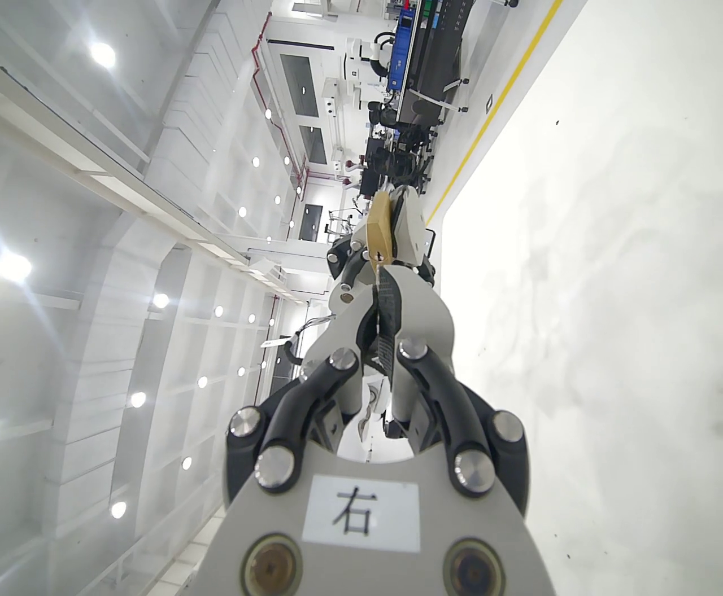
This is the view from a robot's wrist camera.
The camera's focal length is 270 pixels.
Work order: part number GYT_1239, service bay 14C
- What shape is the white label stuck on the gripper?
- Roughly rectangular
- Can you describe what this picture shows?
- A grey and black robot gripper reaches toward another gripper with a yellowish object between them, in a large white room with ceiling lights and equipment in the background, all seen sideways.
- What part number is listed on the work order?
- GYT_1239
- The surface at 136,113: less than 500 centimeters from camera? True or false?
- True.
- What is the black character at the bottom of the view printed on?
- Label
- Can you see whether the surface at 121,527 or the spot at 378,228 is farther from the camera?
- The surface at 121,527 sits farther back.
